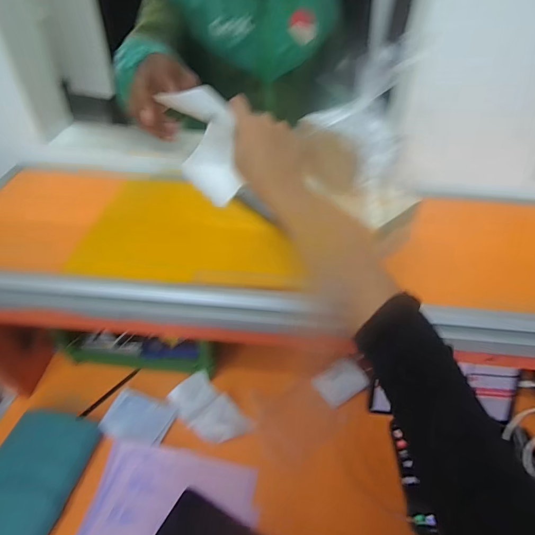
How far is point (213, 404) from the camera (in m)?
0.65
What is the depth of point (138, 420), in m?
0.64
